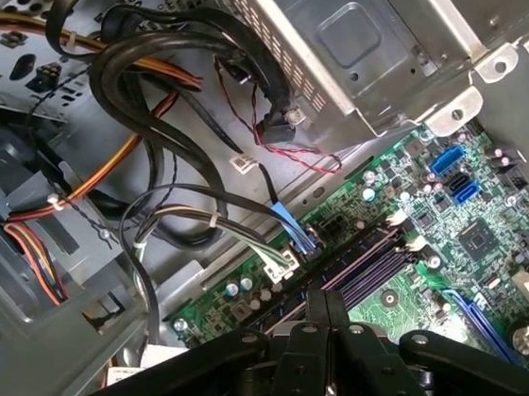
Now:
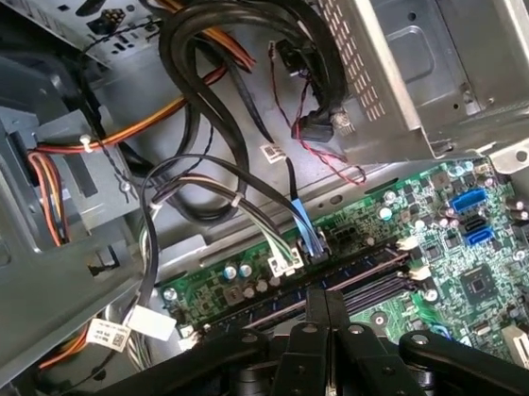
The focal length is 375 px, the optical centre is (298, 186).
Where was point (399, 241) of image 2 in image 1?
[388, 218]
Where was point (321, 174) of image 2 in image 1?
[298, 172]
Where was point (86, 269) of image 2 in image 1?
[86, 323]
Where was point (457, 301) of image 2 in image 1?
[461, 261]
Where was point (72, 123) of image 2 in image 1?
[36, 185]
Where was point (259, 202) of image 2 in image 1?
[241, 216]
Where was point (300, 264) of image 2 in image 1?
[296, 265]
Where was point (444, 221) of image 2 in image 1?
[427, 187]
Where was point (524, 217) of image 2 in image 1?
[506, 163]
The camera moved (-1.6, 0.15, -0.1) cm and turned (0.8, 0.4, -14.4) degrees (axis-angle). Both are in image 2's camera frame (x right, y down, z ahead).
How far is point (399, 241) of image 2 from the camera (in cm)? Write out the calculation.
Same point in image 1: (388, 218)
Lens distortion: small
Without the rotation = (388, 218) rotated by (-0.8, -0.4, 14.4) degrees = (374, 244)
Disparity in x = 374 - 399 = -25 px
Pixels from centre = 374 - 298 = 76 px
Depth = (focal length * move right - pixels from centre * move ahead) / disparity = (375 * (-1.6) - 76 * (-0.1)) / (-25) = (-600 - (-7.6)) / (-25) = -592.4 / (-25) = 23.7 cm
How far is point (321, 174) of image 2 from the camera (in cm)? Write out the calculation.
Same point in image 1: (298, 172)
Lens distortion: small
Without the rotation = (298, 172) rotated by (-0.8, -0.4, 14.4) degrees = (298, 177)
Disparity in x = 298 - 321 = -23 px
Pixels from centre = 298 - 298 = 0 px
Depth = (focal length * move right - pixels from centre * move ahead) / disparity = (375 * (-1.6) - 0 * (-0.1)) / (-23) = (-600 - 0) / (-23) = -600 / (-23) = 26.1 cm
